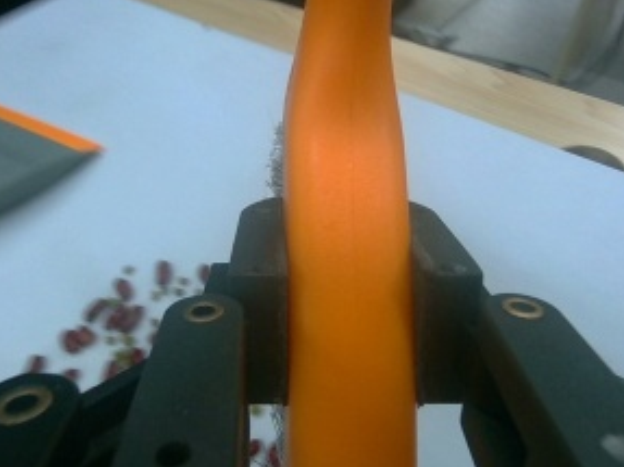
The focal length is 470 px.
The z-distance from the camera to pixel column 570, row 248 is 10.7 inches.
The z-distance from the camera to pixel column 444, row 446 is 8.1 inches.
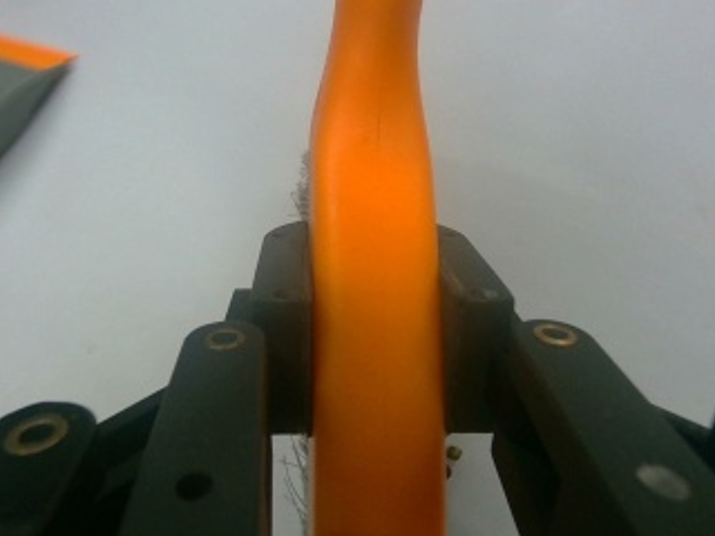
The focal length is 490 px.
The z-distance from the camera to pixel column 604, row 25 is 7.8 inches.
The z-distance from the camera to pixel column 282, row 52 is 8.7 inches.
